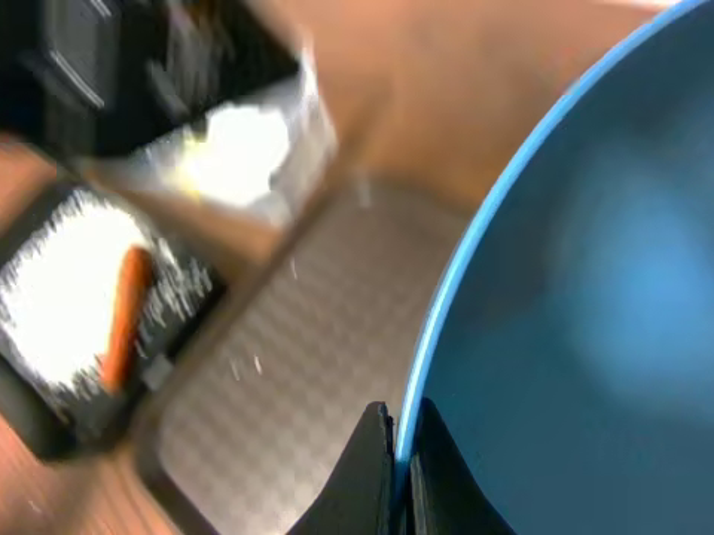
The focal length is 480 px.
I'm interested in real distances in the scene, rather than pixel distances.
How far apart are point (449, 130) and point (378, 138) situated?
0.07 m

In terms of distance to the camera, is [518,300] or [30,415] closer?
[518,300]

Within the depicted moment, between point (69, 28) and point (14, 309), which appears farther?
point (14, 309)

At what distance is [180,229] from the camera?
0.47 meters

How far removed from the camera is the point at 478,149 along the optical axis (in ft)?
1.36

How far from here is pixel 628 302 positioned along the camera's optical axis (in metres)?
0.12

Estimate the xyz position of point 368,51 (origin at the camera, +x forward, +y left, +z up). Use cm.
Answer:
(51.9, -1.3, 23.4)

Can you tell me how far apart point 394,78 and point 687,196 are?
16.05 inches

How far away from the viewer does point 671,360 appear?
12.5cm

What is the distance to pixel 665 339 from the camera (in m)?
0.12

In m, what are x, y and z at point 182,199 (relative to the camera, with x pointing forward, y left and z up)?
(0.487, 0.172, 0.067)

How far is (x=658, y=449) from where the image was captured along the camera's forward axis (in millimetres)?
124

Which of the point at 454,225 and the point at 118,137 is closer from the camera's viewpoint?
the point at 118,137

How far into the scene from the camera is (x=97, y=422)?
0.39m

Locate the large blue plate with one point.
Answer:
[658,268]

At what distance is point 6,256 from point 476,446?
0.56m

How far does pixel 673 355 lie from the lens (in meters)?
0.12

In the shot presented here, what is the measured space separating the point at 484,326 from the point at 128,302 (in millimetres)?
386
